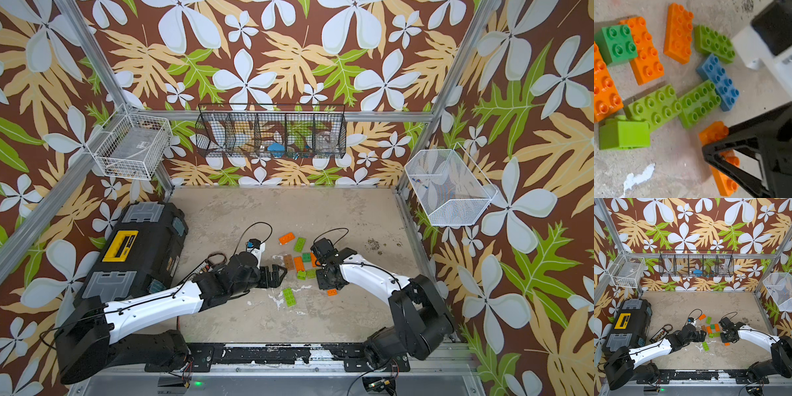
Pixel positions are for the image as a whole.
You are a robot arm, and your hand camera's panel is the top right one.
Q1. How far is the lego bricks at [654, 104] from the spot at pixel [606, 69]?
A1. 5.8 cm

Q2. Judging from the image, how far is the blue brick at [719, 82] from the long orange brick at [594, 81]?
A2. 17.6 cm

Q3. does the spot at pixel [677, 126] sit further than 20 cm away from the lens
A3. yes

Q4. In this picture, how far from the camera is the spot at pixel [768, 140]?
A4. 21.8 cm

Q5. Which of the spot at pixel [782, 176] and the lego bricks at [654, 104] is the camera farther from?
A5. the lego bricks at [654, 104]

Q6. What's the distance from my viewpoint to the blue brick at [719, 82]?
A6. 36.0 cm

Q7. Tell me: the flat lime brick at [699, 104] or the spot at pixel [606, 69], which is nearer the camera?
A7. the spot at pixel [606, 69]

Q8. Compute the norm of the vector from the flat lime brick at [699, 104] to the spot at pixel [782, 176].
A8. 13.0 cm

